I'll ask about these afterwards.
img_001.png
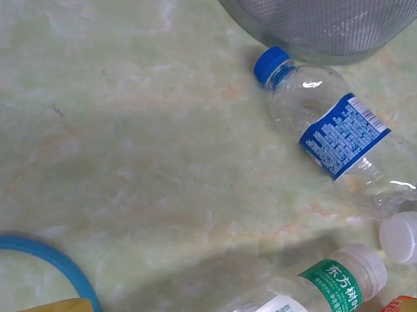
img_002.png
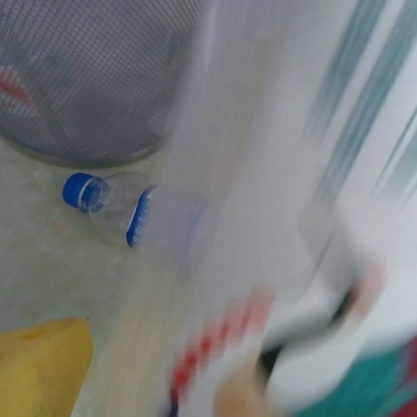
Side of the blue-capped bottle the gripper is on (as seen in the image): right
